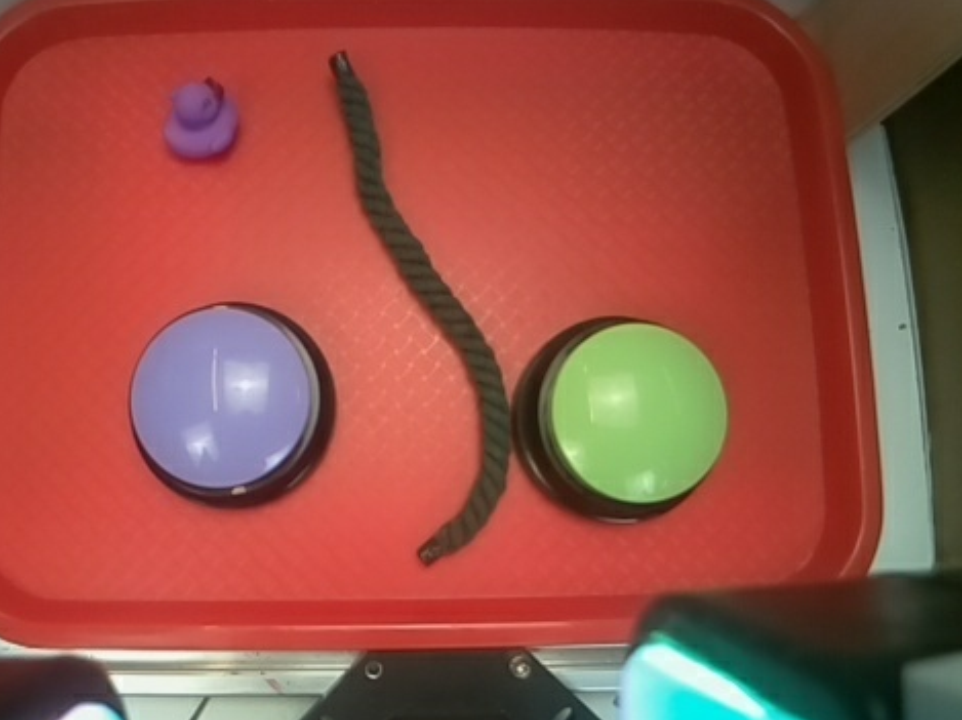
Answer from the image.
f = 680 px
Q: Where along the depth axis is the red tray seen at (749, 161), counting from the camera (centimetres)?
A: Approx. 31.7 centimetres
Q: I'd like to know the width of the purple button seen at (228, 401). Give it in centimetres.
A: Approx. 8.1 centimetres
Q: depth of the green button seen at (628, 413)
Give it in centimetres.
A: Approx. 28.0 centimetres
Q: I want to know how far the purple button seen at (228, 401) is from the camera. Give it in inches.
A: Approx. 11.1 inches
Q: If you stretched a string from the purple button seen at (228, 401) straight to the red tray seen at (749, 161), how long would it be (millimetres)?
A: Approx. 273 millimetres
